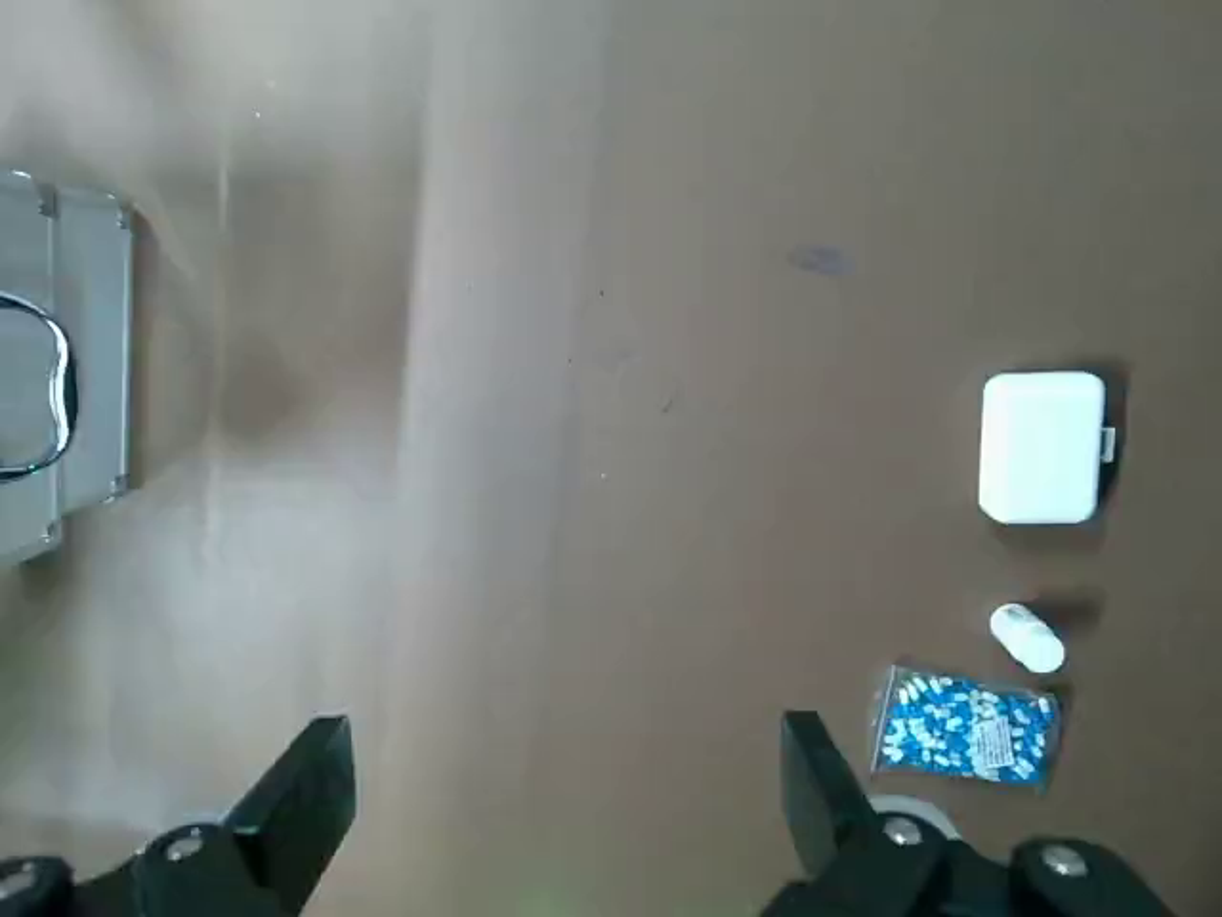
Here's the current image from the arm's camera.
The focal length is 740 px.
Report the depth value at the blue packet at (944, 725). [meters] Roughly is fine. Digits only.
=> 0.59
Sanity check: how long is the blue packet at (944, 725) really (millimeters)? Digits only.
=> 142
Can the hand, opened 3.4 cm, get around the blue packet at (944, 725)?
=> no
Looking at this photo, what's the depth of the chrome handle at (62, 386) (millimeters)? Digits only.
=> 465
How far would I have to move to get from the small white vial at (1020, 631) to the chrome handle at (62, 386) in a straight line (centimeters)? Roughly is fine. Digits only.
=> 68
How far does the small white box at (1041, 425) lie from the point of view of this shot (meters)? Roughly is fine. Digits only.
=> 0.51
